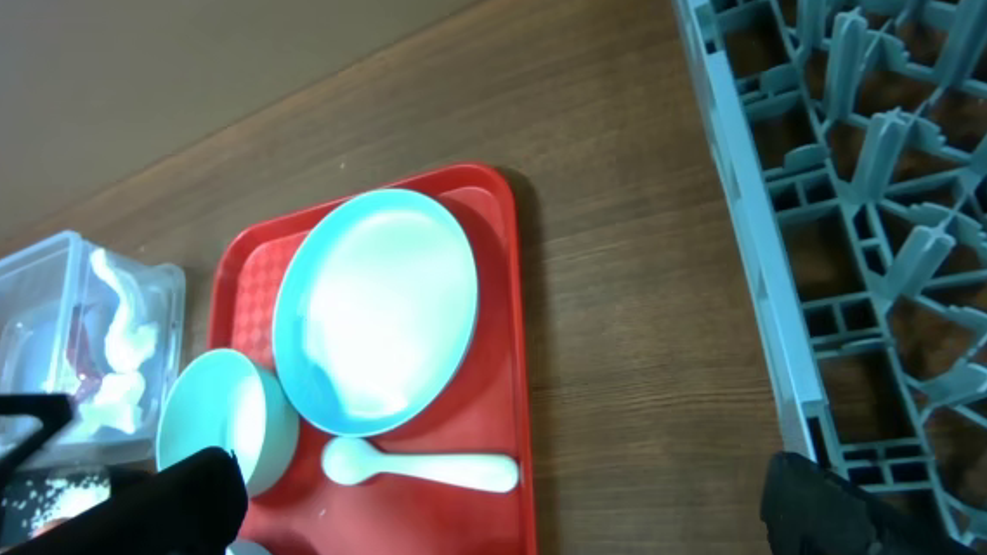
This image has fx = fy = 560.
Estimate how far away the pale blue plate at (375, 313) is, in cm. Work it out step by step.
Real span ≈ 18.5 cm
Opposite edges: (328, 432), (422, 195)
Span in the image = √((422 - 328)² + (432 - 195)²) = 255 px
Distance = focal length · real span / span in the image = 560 · 18.5 / 255 = 40.6 cm
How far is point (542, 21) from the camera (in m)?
0.444
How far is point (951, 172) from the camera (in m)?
0.275
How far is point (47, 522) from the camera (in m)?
0.543
